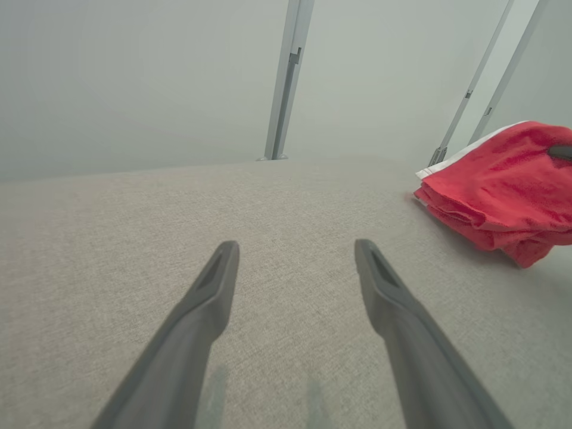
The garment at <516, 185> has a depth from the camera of 27.7 cm.
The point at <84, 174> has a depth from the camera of 53.0 cm.
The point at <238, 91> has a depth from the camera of 62.0 cm.
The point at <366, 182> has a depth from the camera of 40.4 cm.
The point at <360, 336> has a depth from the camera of 17.7 cm.
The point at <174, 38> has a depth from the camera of 49.8 cm.
